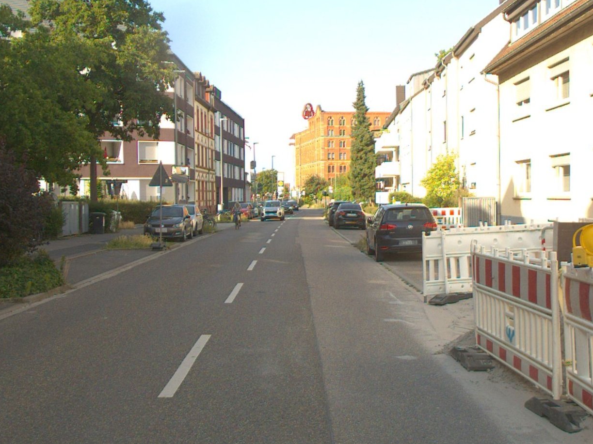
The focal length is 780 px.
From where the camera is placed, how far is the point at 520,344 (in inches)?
265

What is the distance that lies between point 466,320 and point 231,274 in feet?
25.5

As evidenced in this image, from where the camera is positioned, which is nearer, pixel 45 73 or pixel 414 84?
pixel 45 73

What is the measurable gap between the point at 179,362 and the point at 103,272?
1096cm

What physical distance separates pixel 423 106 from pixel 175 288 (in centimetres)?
5130

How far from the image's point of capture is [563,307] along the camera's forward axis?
5.93 meters

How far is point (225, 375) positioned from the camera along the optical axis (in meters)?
7.22

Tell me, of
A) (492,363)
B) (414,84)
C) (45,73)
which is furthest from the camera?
(414,84)

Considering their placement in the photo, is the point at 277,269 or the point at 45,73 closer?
the point at 277,269

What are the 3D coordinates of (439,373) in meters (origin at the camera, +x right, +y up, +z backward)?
(1.32, -1.34, -7.24)

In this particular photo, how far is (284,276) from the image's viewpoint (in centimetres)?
1650

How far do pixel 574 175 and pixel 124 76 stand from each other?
2896 cm

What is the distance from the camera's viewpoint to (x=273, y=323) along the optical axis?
10.1 m

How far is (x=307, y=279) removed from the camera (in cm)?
1598

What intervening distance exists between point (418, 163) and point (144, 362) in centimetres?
5713

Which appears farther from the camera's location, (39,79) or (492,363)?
(39,79)

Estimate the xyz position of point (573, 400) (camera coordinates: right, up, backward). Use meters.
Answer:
(2.03, -1.25, -5.72)

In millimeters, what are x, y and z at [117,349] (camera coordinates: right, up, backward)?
(-1932, -1310, -8507)

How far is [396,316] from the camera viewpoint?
10.8m

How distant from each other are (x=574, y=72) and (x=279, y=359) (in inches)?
699

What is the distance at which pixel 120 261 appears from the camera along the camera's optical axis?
2173cm

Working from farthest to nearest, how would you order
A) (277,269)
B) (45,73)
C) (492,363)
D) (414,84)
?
(414,84) > (45,73) > (277,269) > (492,363)

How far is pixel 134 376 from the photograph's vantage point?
7.13m
